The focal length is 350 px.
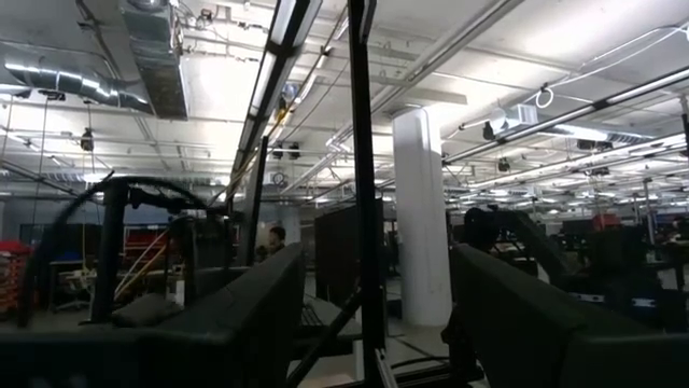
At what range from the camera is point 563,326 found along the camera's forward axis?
58mm

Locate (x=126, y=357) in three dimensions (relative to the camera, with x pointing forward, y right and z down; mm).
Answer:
(36, -23, 17)

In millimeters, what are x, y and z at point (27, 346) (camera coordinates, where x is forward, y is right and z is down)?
(35, -32, 15)

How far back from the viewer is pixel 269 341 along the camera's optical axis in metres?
0.073

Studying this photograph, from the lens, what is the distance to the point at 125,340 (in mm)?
35

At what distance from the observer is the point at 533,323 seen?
6.7 cm

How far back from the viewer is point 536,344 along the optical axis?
2.56 inches

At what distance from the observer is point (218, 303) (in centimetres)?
6.7

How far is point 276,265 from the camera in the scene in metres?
0.085

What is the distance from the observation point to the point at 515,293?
70 mm

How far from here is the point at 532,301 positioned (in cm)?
6.6
